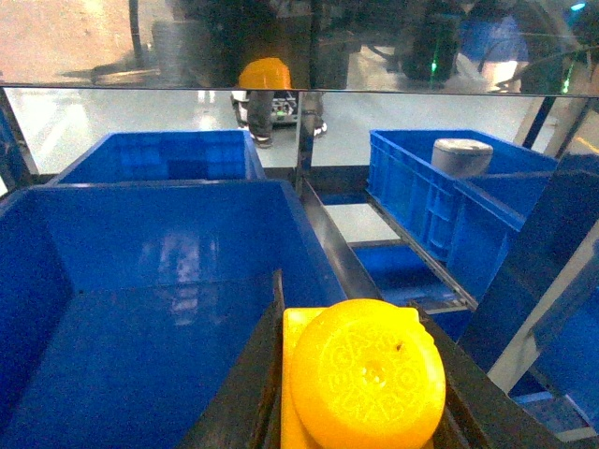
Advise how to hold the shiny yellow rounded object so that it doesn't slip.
Grip it firmly but gently from both sides
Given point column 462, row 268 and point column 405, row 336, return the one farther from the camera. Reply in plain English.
Point column 462, row 268 is further away.
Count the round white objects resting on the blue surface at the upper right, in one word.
One
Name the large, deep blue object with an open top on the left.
A storage bin
